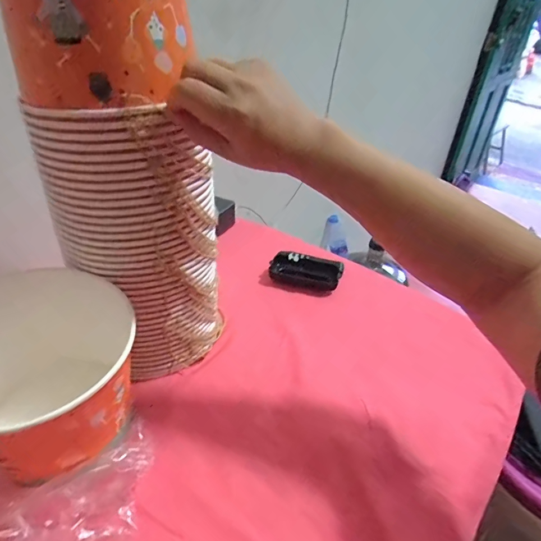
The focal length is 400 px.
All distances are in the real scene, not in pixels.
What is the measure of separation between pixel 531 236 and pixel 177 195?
295mm

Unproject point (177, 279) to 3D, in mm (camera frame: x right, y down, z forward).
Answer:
(-93, 9, 398)

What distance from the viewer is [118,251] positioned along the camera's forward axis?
1.202 ft

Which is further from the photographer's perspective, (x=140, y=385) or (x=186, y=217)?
(x=140, y=385)

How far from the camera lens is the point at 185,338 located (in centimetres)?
45.6

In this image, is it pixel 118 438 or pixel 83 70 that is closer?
pixel 83 70

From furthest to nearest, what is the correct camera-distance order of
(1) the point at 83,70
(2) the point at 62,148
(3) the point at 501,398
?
1. (3) the point at 501,398
2. (2) the point at 62,148
3. (1) the point at 83,70

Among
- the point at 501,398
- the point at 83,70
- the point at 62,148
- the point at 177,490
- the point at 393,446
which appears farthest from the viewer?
the point at 501,398

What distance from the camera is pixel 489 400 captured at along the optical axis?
465mm

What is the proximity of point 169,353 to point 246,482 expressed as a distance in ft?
0.53

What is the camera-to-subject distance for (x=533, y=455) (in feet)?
1.70

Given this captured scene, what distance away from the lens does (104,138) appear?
12.27 inches

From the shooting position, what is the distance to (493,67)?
7.516ft

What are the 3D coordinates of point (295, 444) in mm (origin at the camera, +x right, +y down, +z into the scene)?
(26, 179, 410)

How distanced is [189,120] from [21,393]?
11.29 inches

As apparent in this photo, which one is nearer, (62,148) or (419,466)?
(62,148)

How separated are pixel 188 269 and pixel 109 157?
0.431 feet

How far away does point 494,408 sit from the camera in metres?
0.46

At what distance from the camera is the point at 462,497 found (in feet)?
1.22

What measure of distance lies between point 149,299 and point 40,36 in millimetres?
233

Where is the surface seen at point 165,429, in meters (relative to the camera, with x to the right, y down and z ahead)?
(-0.108, 0.164, 0.410)

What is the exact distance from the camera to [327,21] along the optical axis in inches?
33.20

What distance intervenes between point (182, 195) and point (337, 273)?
33.9 centimetres
